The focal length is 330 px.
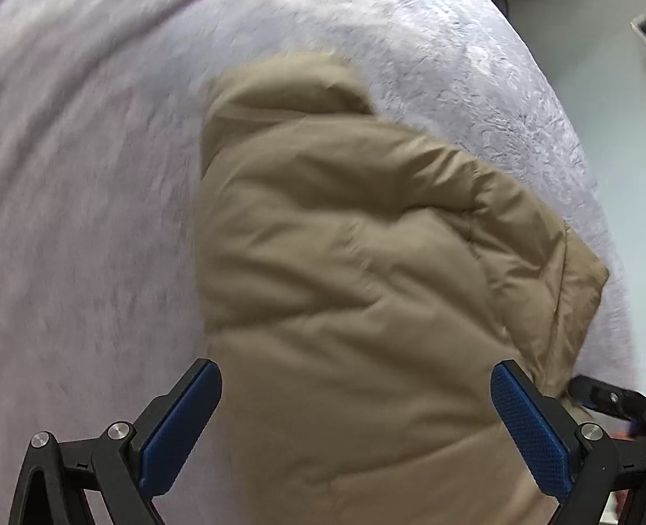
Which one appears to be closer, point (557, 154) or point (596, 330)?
point (596, 330)

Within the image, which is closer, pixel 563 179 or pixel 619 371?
pixel 619 371

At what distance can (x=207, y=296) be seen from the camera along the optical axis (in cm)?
16.8

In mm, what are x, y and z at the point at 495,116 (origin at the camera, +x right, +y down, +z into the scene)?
(259, -226, 414)

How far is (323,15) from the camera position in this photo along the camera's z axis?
37.1 centimetres

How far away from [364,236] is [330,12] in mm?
416

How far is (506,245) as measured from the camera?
0.19 metres

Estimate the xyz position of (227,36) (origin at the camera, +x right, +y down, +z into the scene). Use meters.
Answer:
(-0.121, -0.268, 0.310)

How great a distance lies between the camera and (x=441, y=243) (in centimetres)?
17.0

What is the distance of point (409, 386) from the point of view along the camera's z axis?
0.15m

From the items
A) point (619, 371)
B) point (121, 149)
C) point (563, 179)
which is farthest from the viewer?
point (563, 179)

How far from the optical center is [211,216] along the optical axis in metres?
0.17

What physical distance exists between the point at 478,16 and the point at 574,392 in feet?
2.58

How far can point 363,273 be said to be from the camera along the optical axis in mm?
160

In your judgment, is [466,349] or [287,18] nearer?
[466,349]

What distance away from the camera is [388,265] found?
6.35 inches

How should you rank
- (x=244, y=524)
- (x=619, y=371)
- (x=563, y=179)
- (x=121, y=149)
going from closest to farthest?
(x=244, y=524)
(x=121, y=149)
(x=619, y=371)
(x=563, y=179)

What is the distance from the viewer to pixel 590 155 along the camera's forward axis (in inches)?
38.31

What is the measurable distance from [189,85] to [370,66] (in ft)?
0.75

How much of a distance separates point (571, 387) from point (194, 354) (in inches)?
10.47

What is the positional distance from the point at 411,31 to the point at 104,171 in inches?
19.42

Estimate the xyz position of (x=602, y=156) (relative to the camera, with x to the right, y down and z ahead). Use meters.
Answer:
(1.133, -0.451, 0.921)

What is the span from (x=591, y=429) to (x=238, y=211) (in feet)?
0.58
